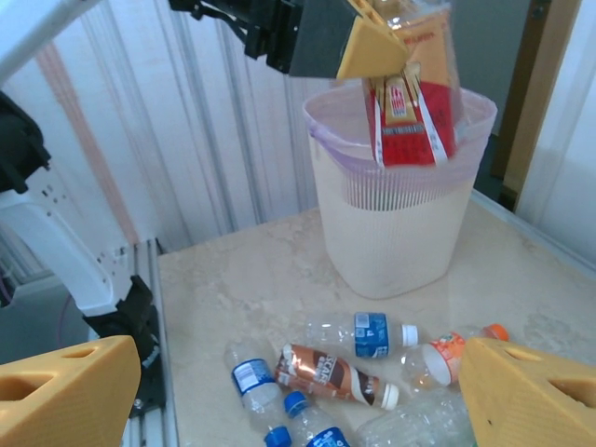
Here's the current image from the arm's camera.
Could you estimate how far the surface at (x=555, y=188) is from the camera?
The surface at (x=555, y=188) is at a depth of 75.7 cm.

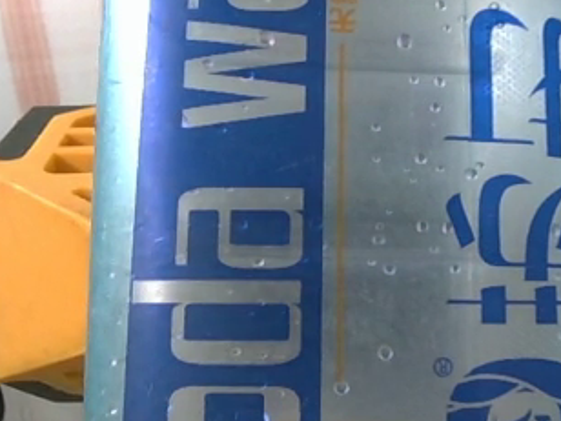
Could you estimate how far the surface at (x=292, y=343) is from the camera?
The surface at (x=292, y=343) is at a depth of 5.8 cm.

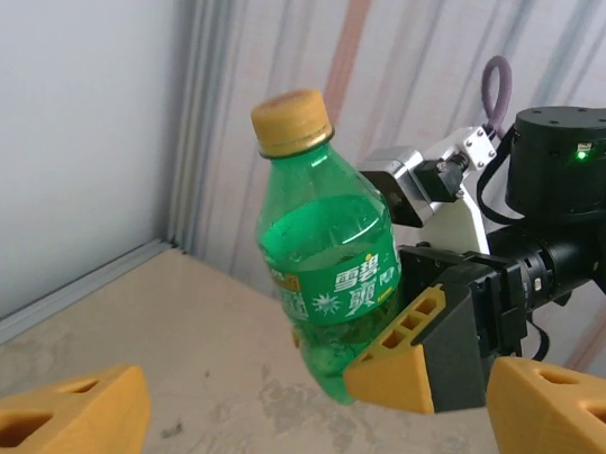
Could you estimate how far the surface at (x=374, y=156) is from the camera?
The surface at (x=374, y=156) is at a depth of 25.7 cm.

